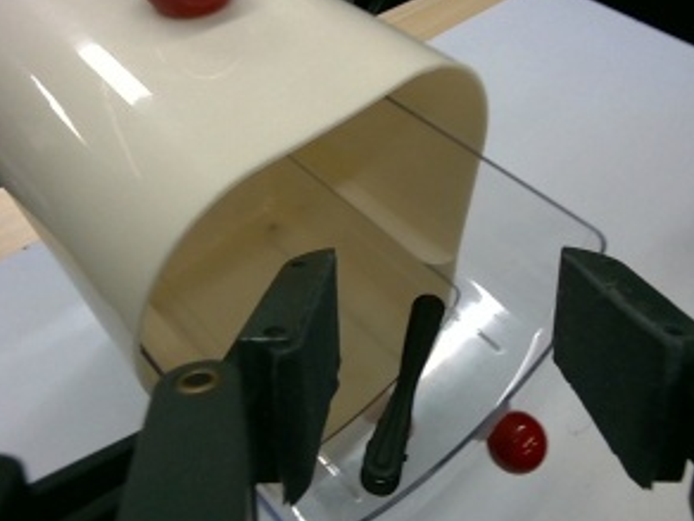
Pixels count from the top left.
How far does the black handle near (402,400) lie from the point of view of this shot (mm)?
Its depth is about 177mm.

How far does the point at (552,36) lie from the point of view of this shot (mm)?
It's about 510mm away.

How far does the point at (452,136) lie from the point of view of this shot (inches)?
It's about 7.1in away.

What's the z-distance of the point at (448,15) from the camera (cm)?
56.9cm, roughly.

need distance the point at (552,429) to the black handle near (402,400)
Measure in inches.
Close to 5.8in.

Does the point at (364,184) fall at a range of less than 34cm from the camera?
Yes

